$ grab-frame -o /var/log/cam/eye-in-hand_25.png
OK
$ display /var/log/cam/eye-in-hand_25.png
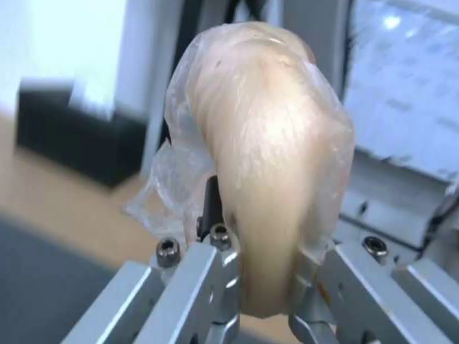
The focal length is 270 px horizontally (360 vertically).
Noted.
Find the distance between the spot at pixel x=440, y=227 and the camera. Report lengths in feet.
Somewhere near 5.3 feet.
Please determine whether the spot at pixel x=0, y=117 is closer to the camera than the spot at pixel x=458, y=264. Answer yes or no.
yes
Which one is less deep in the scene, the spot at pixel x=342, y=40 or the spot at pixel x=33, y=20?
The spot at pixel x=33, y=20 is nearer the lens.
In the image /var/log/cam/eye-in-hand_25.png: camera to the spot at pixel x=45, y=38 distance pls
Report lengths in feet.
Somewhere near 2.0 feet.
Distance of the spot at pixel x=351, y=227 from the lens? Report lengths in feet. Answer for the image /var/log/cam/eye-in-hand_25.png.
I'd say 9.4 feet.
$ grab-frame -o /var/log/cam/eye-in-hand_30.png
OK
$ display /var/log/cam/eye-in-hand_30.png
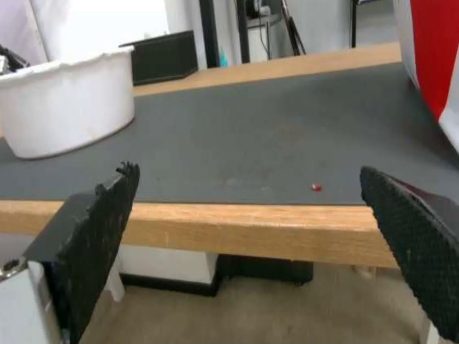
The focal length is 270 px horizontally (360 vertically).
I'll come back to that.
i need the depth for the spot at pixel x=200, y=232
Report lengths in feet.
Estimated at 0.8 feet.
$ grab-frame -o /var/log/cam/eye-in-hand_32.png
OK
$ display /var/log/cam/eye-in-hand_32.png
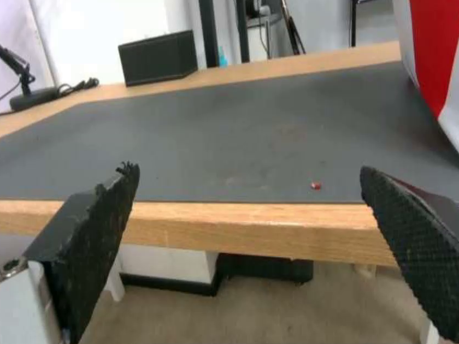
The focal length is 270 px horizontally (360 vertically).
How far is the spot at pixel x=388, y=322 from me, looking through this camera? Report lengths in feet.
Estimated at 3.2 feet.
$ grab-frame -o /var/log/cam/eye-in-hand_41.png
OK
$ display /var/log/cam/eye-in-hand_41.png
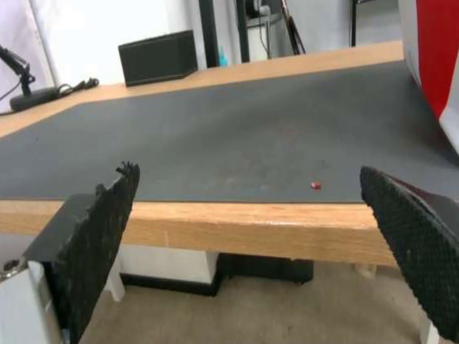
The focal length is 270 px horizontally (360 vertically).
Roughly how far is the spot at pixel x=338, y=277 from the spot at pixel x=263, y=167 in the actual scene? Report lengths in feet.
I'd say 3.4 feet.
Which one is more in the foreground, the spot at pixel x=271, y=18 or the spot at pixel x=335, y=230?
It looks like the spot at pixel x=335, y=230 is nearer.
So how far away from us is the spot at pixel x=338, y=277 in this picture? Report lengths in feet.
Maybe 3.8 feet.
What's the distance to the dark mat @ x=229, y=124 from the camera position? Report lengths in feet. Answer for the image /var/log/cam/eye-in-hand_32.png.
That's 1.3 feet.
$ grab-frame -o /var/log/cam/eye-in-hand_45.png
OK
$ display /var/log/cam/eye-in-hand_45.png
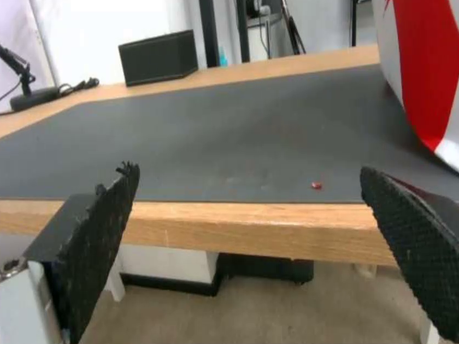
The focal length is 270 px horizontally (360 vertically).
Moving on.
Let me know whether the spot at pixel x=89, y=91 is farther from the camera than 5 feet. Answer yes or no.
no
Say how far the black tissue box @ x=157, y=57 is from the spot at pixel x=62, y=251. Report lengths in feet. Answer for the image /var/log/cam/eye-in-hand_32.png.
~2.6 feet
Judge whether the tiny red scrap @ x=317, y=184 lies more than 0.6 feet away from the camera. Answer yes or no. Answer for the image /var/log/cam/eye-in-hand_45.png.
yes
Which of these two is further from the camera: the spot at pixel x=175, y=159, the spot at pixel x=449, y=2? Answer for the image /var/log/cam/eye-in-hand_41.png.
It would be the spot at pixel x=175, y=159.
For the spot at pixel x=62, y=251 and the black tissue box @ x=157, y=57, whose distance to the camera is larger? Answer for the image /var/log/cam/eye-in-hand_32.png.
It would be the black tissue box @ x=157, y=57.
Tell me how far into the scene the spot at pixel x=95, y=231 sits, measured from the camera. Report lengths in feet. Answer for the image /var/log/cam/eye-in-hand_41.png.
0.3 feet or so.
